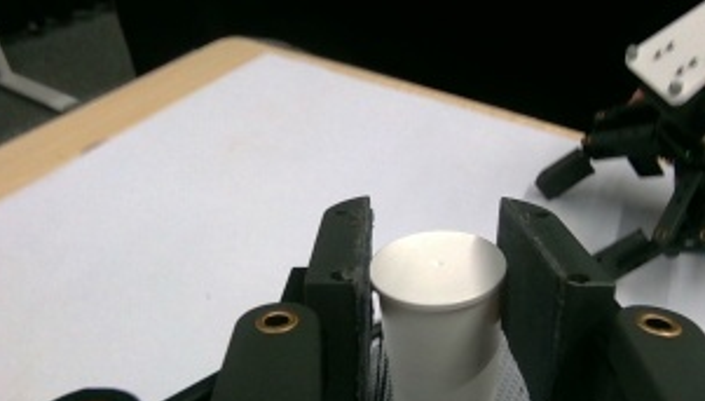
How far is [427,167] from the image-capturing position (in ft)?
1.296

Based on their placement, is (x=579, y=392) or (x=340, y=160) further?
(x=340, y=160)

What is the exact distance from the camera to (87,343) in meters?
0.274

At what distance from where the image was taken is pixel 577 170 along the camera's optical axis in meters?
0.349

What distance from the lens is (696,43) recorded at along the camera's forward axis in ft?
0.828

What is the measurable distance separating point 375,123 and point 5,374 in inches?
12.07

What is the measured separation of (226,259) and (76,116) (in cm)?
27.1

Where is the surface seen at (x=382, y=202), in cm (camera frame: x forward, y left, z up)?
(36.3, -2.2, -0.2)

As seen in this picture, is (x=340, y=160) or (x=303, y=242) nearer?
(x=303, y=242)

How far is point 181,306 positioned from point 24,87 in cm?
201.1

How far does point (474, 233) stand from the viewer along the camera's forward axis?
338 mm

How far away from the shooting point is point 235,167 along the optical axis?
395mm

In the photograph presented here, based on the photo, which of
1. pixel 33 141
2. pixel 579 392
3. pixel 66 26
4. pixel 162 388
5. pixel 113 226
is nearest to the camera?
pixel 579 392

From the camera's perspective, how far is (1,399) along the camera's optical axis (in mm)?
250

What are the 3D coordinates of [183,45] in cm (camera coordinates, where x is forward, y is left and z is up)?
(140.9, 45.0, 41.6)

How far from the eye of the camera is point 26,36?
233.5cm

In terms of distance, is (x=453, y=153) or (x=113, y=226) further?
(x=453, y=153)

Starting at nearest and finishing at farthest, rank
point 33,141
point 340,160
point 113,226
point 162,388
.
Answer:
point 162,388 < point 113,226 < point 340,160 < point 33,141

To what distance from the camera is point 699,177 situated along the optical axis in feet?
0.892

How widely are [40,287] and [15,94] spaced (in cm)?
202.7

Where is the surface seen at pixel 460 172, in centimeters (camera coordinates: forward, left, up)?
(39.2, -8.4, 2.2)

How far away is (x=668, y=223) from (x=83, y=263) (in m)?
0.342

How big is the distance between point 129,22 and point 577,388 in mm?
1779
